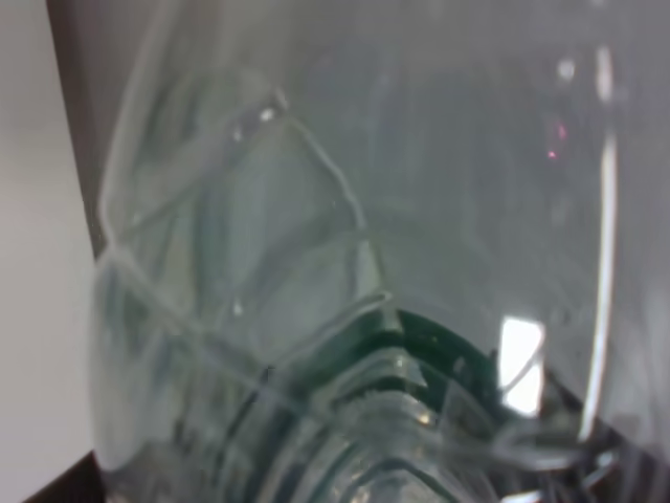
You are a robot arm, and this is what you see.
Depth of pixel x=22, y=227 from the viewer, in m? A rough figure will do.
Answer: 0.24 m
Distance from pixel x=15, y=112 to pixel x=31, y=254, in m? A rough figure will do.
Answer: 0.05 m
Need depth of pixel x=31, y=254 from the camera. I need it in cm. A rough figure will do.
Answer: 25 cm
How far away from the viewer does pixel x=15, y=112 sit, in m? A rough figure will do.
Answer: 0.23 m
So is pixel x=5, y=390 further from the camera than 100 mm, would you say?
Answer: yes
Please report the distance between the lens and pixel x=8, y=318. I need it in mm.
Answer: 239 mm
